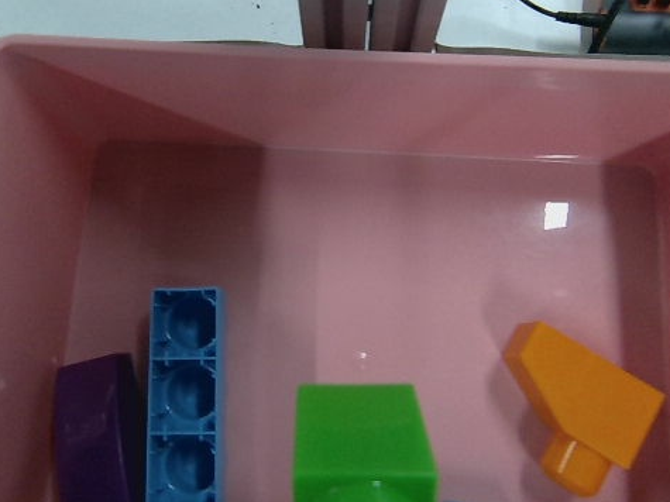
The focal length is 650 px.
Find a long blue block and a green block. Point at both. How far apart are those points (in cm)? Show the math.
Long blue block: at (185, 426), depth: about 29.8 cm
Green block: at (364, 450), depth: about 14.2 cm
Offset in the image plane: about 8.3 cm
Depth offset = 29.8 - 14.2 = 15.6 cm
Total distance = sqrt(offset in the image plane^2 + depth offset^2) = sqrt(8.3^2 + 15.6^2) = 17.7 cm
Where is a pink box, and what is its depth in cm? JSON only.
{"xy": [7, 340], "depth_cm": 28.5}
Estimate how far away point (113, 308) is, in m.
0.34
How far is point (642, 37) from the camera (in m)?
0.45
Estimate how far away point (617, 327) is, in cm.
32.6
